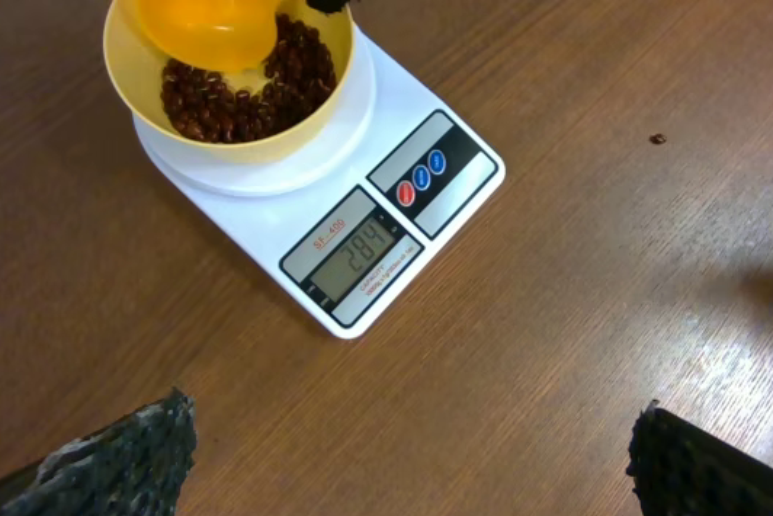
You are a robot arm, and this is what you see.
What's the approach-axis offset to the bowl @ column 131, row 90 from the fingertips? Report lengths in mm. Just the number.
161
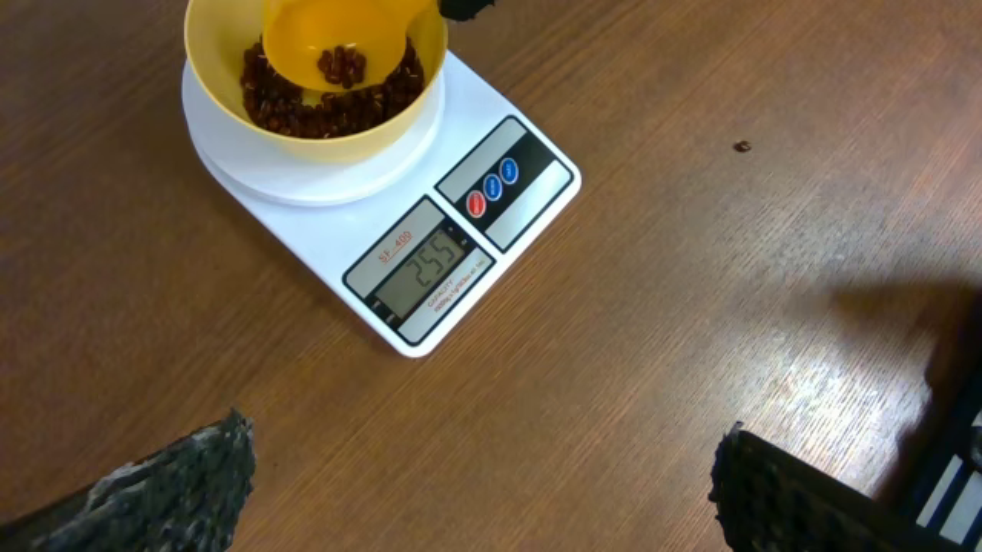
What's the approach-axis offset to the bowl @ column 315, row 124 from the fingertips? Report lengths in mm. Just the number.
195
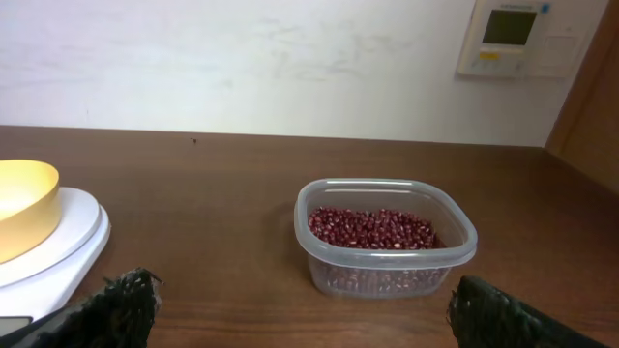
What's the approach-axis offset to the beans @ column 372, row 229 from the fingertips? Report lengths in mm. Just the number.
192
